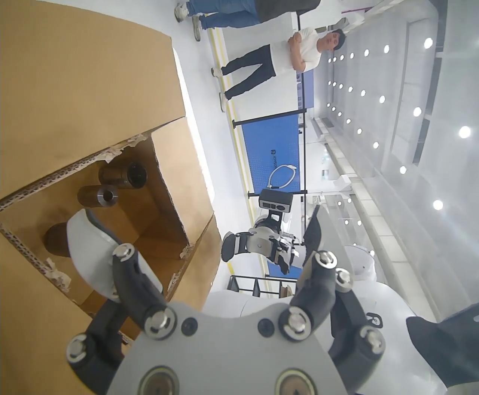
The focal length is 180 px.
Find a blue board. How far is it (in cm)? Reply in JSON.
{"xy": [271, 144], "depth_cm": 297.0}
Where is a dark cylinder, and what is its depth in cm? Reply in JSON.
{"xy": [92, 195], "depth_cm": 27.9}
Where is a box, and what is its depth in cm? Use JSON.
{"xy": [90, 85], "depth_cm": 15.3}
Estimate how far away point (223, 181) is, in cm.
263.7
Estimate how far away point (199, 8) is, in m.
1.582
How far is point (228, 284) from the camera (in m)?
2.570
